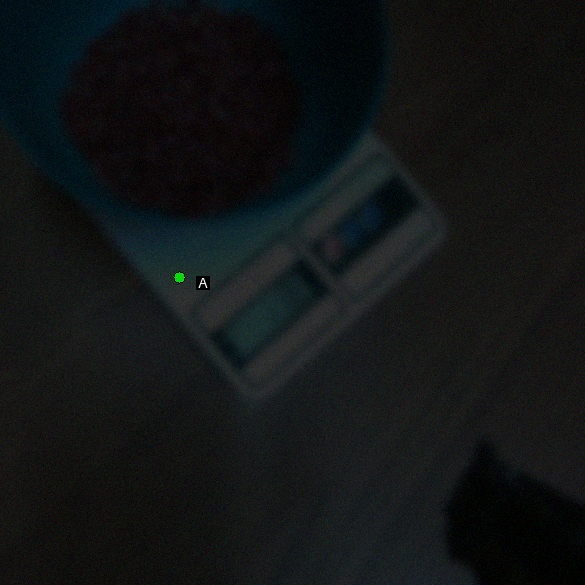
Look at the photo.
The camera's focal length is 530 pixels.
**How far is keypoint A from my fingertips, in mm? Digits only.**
192

